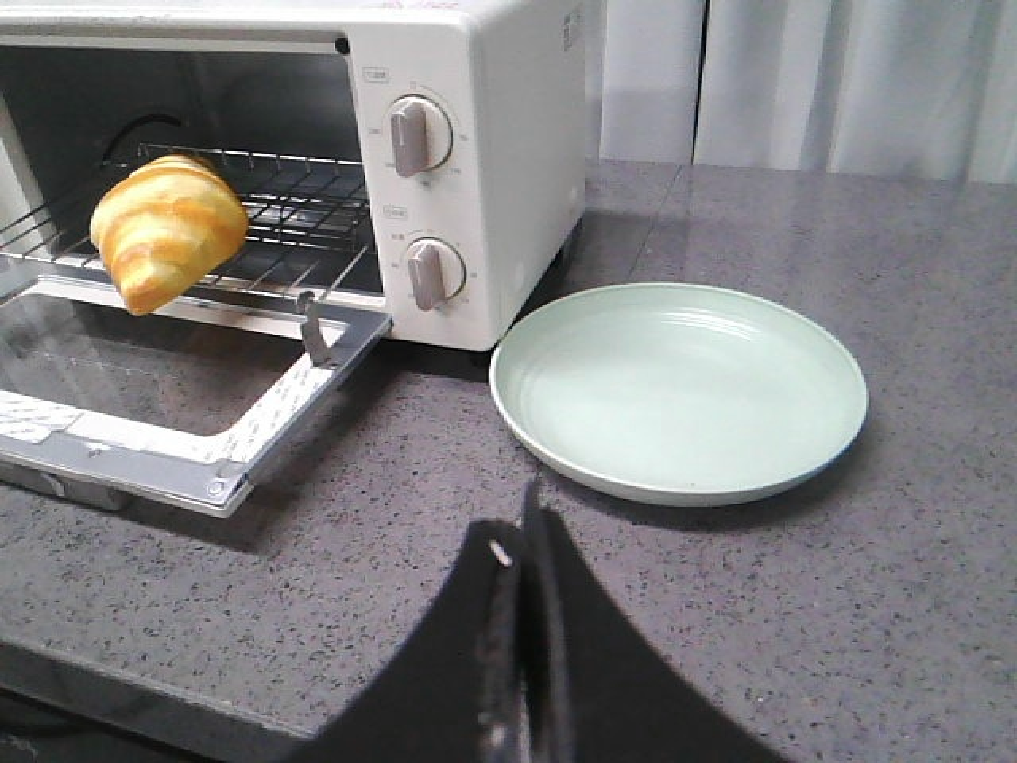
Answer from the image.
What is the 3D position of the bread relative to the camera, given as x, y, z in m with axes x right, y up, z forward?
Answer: (-0.176, 0.075, 0.416)
